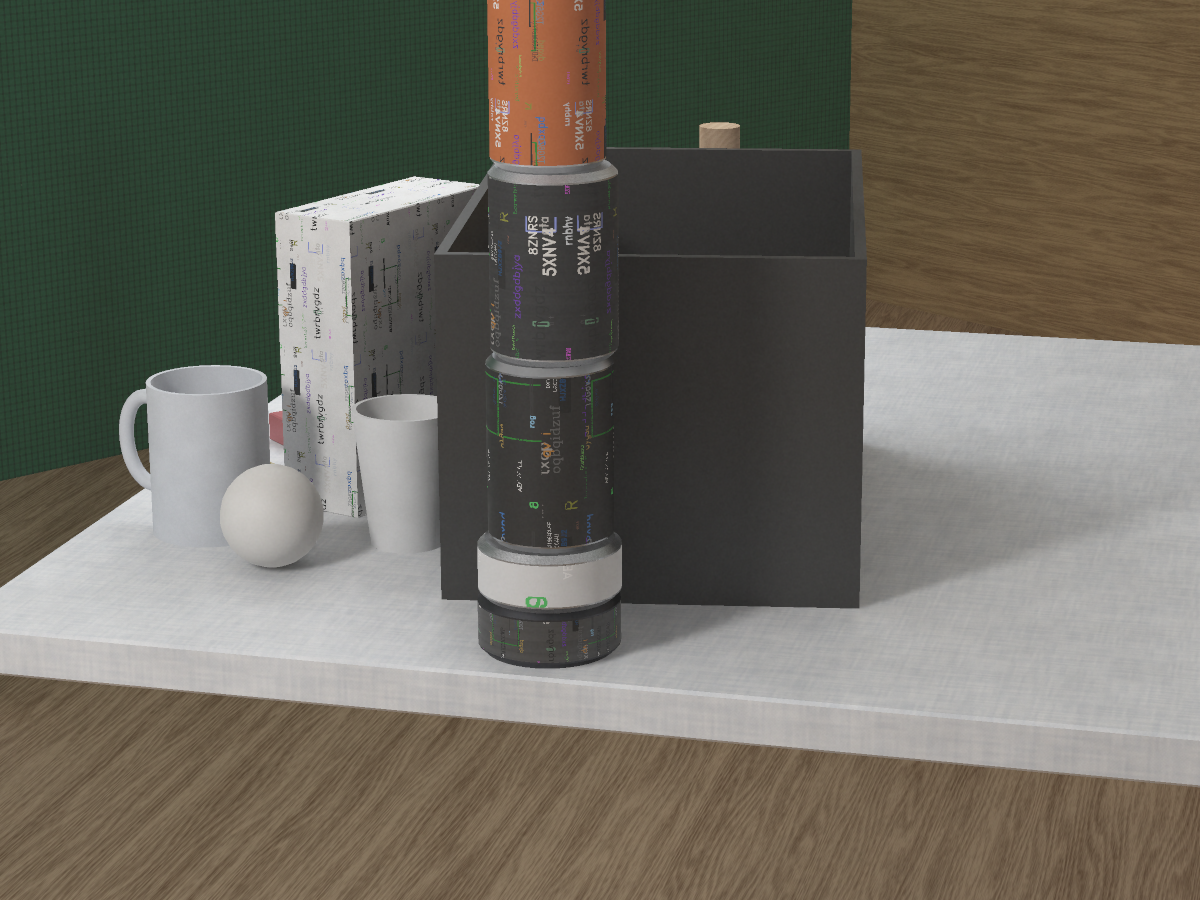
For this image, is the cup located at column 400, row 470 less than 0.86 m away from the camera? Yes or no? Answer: No
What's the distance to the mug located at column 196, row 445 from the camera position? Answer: 1.85 m
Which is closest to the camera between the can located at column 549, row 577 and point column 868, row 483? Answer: The can located at column 549, row 577
